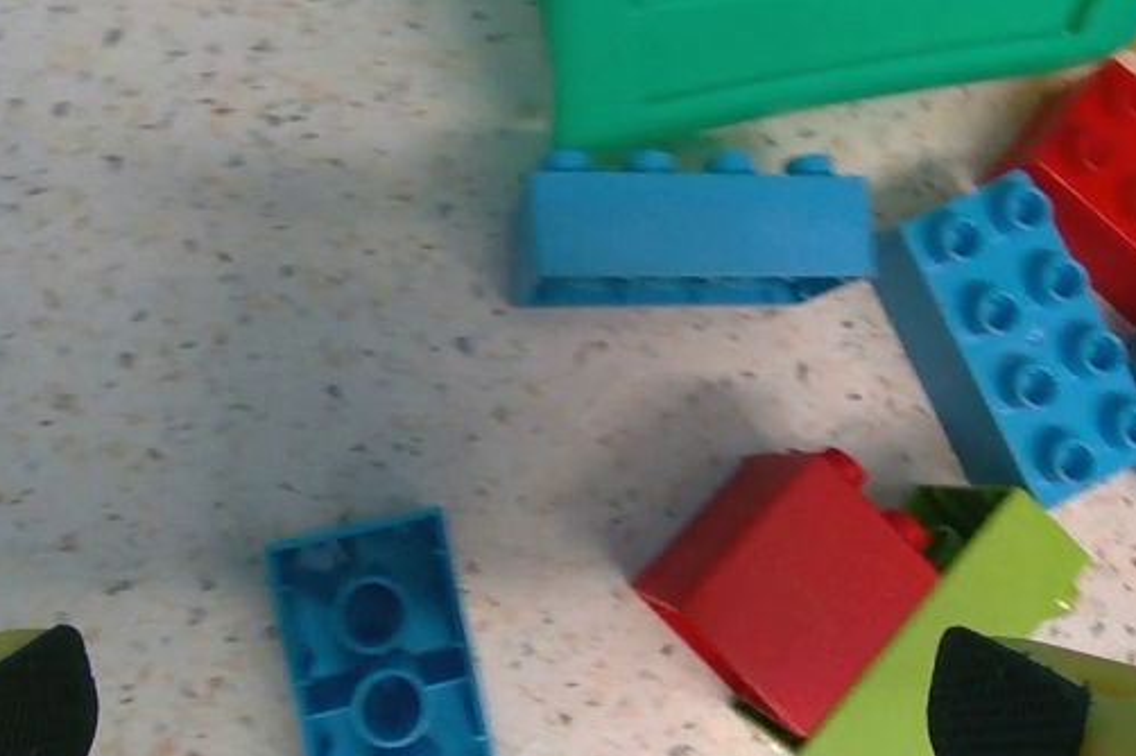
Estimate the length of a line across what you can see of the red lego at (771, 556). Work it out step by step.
Physical span ≈ 4.0 cm
Opposite edges: (711, 500), (876, 652)
Span in the image = √((876 - 711)² + (652 - 500)²) = 224 px
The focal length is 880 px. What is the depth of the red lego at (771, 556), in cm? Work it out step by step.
Depth = focal length × physical span / span in the image = 880 × 4.0 / 224 = 15.7 cm
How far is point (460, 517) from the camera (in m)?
0.177
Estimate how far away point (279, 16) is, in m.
0.186
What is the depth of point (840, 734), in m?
0.149
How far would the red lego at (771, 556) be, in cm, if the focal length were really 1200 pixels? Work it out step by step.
Depth = focal length × physical span / span in the image = 1200 × 4.0 / 224 = 21.4 cm
